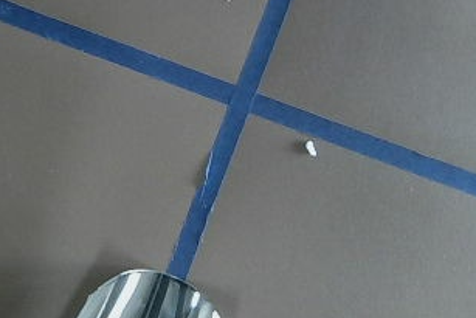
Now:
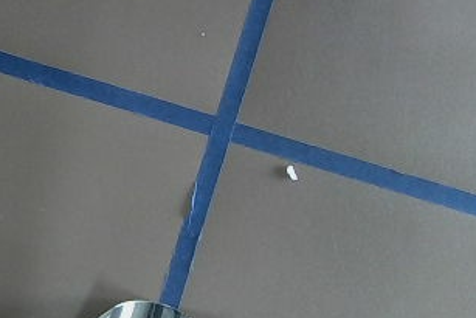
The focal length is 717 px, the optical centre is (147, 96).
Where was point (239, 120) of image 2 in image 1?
[260, 91]
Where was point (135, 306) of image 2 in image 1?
[142, 275]
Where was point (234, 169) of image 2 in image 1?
[252, 141]
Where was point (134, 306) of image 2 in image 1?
[140, 275]
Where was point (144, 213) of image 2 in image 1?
[157, 181]
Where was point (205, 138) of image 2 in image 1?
[224, 108]
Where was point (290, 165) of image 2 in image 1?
[310, 140]
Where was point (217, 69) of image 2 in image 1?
[241, 36]
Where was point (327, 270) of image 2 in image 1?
[342, 251]
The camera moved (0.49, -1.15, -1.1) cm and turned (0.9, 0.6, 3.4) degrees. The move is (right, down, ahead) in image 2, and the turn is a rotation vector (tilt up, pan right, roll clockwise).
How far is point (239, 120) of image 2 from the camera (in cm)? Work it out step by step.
Same point in image 1: (260, 91)
Lens distortion: small
Corrected for the turn = (260, 91) rotated by (-0.9, -0.6, -3.4) degrees = (252, 96)
Shift in y = 96 - 120 = -24 px
Pixels from centre = 96 - 96 = 0 px
Depth = (focal length * move down - pixels from centre * move ahead) / shift = (717 * (-1.15) - 0 * (-1.1)) / (-24) = (-824.55 - 0) / (-24) = -824.55 / (-24) = 34.4 cm
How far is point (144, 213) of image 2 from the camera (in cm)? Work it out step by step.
Same point in image 1: (157, 181)
Lens distortion: small
Corrected for the turn = (157, 181) rotated by (-0.9, -0.6, -3.4) degrees = (155, 192)
Shift in y = 192 - 213 = -21 px
Pixels from centre = 192 - 96 = 96 px
Depth = (focal length * move down - pixels from centre * move ahead) / shift = (717 * (-1.15) - 96 * (-1.1)) / (-21) = (-824.55 - (-105.6)) / (-21) = -718.95 / (-21) = 34.2 cm
